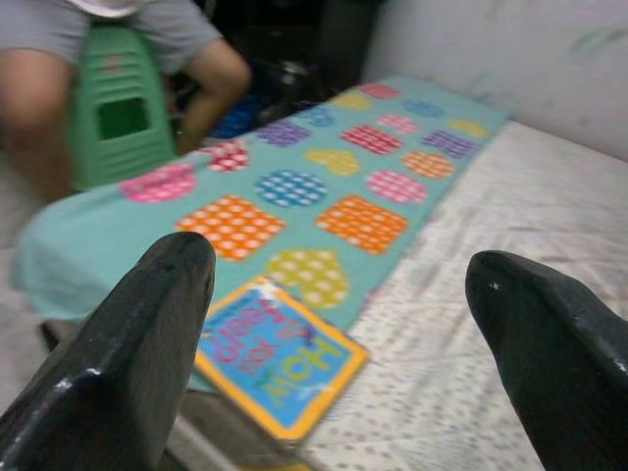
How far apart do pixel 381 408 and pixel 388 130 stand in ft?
2.523

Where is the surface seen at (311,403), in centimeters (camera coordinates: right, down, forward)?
(-0.6, 18.0, 42.8)

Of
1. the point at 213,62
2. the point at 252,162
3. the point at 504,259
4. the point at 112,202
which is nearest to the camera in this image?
the point at 504,259

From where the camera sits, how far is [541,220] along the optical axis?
843 millimetres

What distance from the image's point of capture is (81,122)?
988 millimetres

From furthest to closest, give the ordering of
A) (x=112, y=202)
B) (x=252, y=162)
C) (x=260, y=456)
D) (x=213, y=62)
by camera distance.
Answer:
(x=213, y=62) → (x=252, y=162) → (x=112, y=202) → (x=260, y=456)

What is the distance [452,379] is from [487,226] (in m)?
0.390

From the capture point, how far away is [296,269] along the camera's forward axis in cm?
59.7

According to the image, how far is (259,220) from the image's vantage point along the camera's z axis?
0.673 m

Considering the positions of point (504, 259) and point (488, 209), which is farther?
point (488, 209)

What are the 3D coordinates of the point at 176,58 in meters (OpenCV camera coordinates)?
(-0.369, -0.467, 1.041)

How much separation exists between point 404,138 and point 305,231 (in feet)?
1.632

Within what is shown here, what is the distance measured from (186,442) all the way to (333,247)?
0.338 m

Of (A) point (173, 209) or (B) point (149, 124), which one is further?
(B) point (149, 124)

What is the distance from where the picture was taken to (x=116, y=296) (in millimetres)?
68

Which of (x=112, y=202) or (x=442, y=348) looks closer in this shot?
(x=442, y=348)

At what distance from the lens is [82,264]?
1.735 ft

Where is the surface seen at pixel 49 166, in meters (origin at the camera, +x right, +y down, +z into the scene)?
(-0.588, -0.155, 0.875)

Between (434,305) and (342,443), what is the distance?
0.256 m

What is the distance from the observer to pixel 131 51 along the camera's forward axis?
3.298 ft

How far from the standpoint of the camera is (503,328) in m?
0.086

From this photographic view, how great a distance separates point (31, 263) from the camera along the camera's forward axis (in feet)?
1.802

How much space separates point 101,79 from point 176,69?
18.7 cm
